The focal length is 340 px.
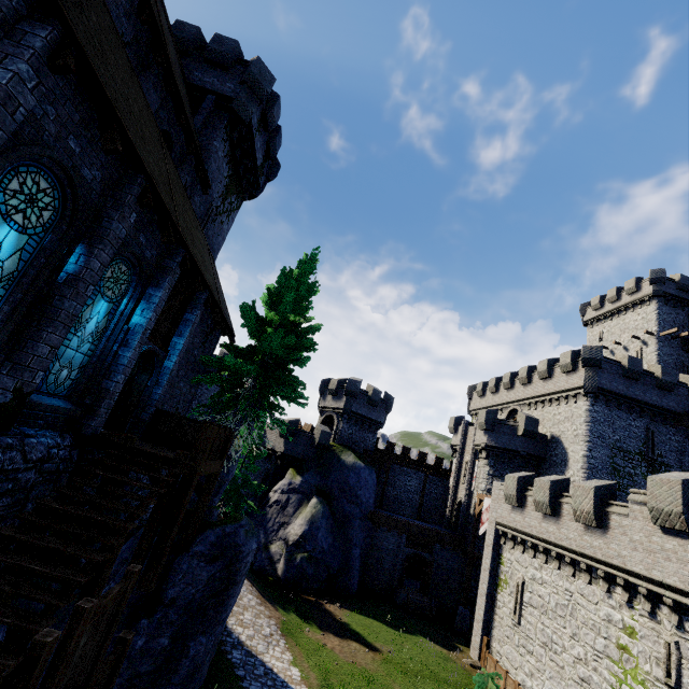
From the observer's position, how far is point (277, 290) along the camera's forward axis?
16.9 metres

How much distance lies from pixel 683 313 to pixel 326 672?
48.4m

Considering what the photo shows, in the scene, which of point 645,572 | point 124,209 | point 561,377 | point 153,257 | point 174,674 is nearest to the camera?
point 124,209

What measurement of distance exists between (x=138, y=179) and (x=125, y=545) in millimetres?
11149

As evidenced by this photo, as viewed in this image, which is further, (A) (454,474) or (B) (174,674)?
(A) (454,474)

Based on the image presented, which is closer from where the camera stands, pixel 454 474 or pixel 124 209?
pixel 124 209

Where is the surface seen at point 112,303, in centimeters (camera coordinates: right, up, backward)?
(-601, 107, -892)

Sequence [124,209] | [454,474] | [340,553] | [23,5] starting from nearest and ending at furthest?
1. [23,5]
2. [124,209]
3. [340,553]
4. [454,474]

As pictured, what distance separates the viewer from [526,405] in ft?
116

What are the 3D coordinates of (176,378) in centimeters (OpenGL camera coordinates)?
(-698, -141, -1427)

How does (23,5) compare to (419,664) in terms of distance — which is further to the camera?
(419,664)

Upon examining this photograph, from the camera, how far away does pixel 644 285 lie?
40.2m

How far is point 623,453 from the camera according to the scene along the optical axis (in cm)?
2670

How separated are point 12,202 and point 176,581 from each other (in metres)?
10.9

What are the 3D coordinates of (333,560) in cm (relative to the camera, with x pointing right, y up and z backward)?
(-86, -1648, -2630)

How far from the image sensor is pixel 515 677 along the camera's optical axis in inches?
741

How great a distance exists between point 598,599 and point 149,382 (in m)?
21.4

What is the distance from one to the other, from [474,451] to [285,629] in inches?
893

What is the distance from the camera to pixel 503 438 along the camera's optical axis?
31.6 m

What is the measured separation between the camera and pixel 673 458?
27172 mm

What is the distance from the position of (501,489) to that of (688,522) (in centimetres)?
1237

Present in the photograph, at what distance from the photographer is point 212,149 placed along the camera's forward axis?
17.9 m

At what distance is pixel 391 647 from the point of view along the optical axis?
60.7 feet
